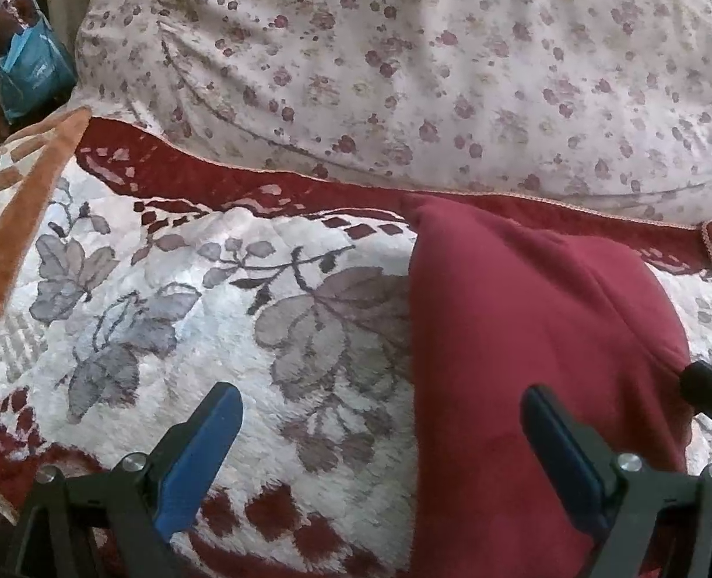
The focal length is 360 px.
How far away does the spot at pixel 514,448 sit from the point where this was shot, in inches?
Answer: 5.1 inches from the camera.
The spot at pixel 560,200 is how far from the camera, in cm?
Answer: I'd say 44.1 centimeters.
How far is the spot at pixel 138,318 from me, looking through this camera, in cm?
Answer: About 26.0 centimeters.
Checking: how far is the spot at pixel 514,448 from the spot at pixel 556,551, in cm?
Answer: The distance is about 5.2 centimeters.
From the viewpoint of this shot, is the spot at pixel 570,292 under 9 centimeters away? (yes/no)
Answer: No.
